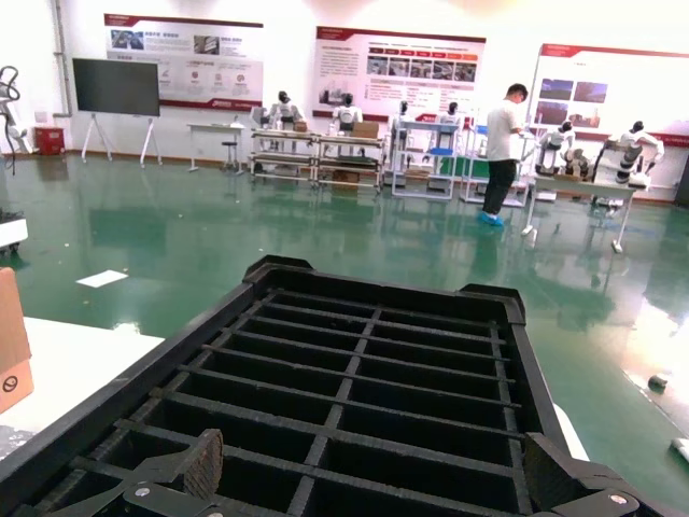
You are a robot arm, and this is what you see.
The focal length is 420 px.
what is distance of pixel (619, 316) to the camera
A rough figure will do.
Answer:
2.8 m
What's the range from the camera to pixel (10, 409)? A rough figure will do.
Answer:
0.5 m
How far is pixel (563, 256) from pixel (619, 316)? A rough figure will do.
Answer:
1.2 m
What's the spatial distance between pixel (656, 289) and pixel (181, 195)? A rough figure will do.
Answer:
4.9 m
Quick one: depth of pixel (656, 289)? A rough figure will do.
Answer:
3.3 m
